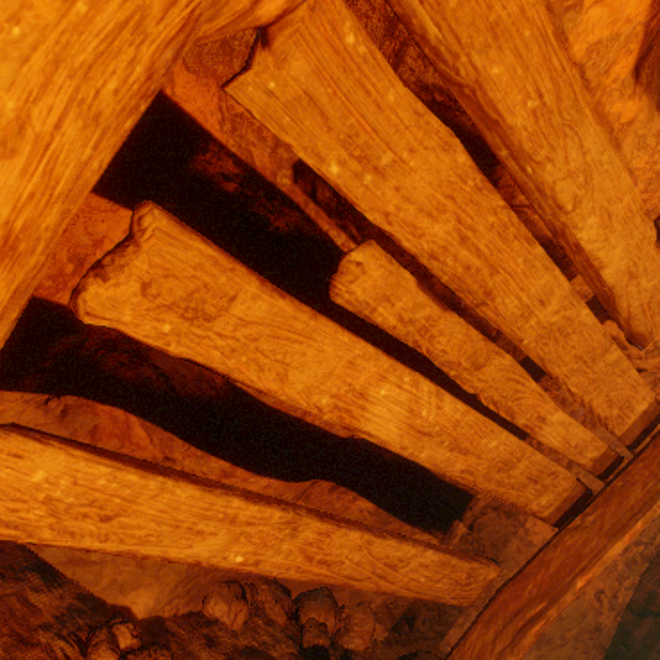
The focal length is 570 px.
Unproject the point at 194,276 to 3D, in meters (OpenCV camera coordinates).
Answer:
(-0.27, -0.10, 1.14)

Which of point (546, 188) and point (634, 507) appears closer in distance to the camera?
point (546, 188)

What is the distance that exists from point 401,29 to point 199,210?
2.50 ft

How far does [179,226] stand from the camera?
1086mm

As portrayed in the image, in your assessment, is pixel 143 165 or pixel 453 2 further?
pixel 143 165

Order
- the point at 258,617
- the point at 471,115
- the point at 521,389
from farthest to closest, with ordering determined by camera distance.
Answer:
the point at 258,617 > the point at 521,389 > the point at 471,115

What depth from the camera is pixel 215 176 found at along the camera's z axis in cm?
169

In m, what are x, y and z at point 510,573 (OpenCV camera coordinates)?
(1.17, 1.58, 3.62)

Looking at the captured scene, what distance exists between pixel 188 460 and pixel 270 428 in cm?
35

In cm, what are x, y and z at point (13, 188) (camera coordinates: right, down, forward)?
(-33, -15, 62)

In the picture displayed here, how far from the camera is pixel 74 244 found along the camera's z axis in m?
1.63

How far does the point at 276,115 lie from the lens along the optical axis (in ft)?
3.48

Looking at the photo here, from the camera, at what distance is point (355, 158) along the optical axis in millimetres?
1177

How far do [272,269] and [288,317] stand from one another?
0.66 metres

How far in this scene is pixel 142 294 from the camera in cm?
111

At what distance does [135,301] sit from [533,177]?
0.99m

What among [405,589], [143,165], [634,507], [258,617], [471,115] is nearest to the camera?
[471,115]

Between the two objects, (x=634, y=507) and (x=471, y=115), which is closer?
(x=471, y=115)

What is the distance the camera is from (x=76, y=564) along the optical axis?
7.52ft

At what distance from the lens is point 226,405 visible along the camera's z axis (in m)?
2.18

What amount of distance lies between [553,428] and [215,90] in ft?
5.39

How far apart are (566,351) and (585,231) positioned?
1.52 feet

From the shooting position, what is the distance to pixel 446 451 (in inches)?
73.3
